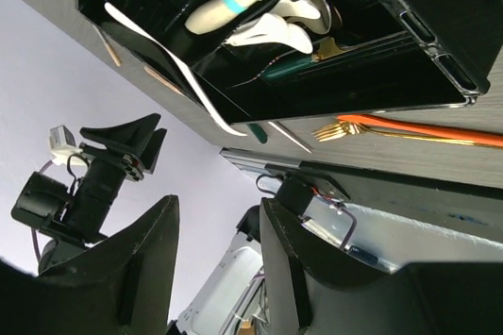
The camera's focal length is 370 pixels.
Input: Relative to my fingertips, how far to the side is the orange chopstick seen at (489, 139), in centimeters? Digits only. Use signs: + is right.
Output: 20
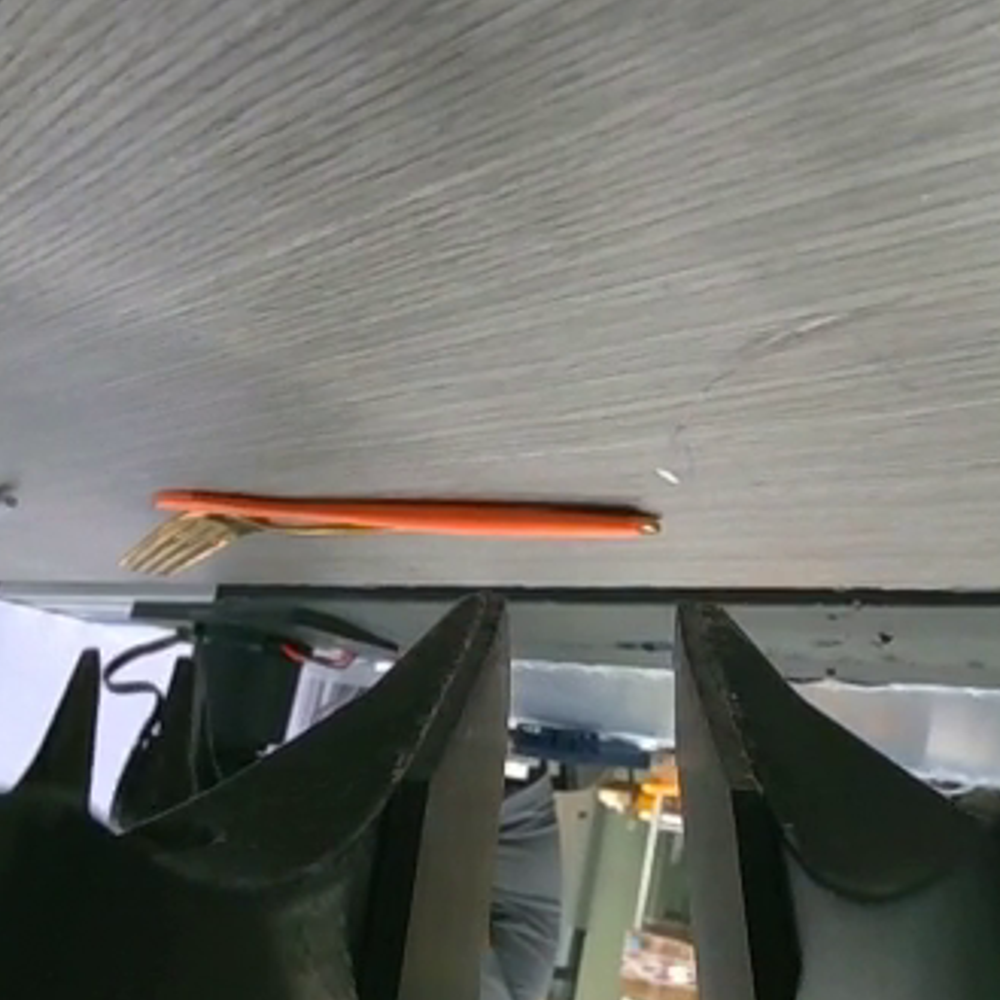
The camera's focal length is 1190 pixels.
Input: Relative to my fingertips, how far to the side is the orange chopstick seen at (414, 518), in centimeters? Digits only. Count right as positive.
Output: -5
